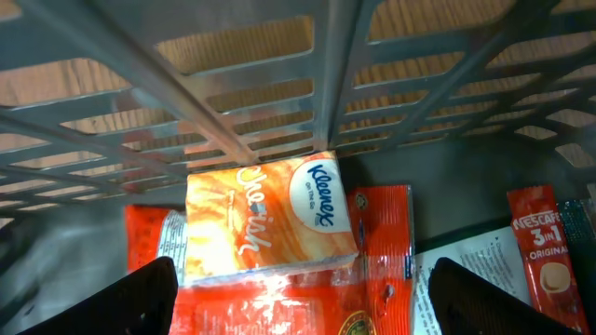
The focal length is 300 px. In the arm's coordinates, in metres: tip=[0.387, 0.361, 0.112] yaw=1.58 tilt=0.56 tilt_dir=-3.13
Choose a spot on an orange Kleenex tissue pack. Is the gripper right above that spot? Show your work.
Orange Kleenex tissue pack: pixel (271, 219)
Spot straight below the gripper: (297, 256)
Offset right in the picture ≈ -0.011 m
Offset up in the picture ≈ 0.015 m
Picture right, in the arm's axes = (cos(yaw), sin(yaw)) = (cos(1.58), sin(1.58)) = (-0.009, 1.000)
Picture up, in the arm's axes = (-sin(yaw), cos(yaw)) = (-1.000, -0.009)
Move = offset right × picture right + offset up × picture up = -0.011 × (-0.009, 1.000) + 0.015 × (-1.000, -0.009) = (-0.015, -0.011) m
Target = tip + move = (0.387, 0.361) + (-0.015, -0.011) = (0.372, 0.350) m
Distance to move = √((-0.015)² + (-0.011)²) = 0.019 m
Lined up (within 0.02 m)? 0.019 < 0.02, so yes
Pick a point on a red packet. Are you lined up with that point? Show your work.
Red packet: pixel (382, 271)
Spot straight below the gripper: (297, 256)
Offset right in the picture ≈ 0.046 m
Offset up in the picture ≈ -0.014 m
Picture right, in the arm's axes = (cos(yaw), sin(yaw)) = (cos(1.58), sin(1.58)) = (-0.009, 1.000)
Picture up, in the arm's axes = (-sin(yaw), cos(yaw)) = (-1.000, -0.009)
Move = offset right × picture right + offset up × picture up = 0.046 × (-0.009, 1.000) + (-0.014) × (-1.000, -0.009) = (0.014, 0.046) m
Target = tip + move = (0.387, 0.361) + (0.014, 0.046) = (0.401, 0.407) m
Distance to move = √(0.014² + 0.046²) = 0.048 m
Lined up (within 0.02 m)? 0.048 ≥ 0.02, so no
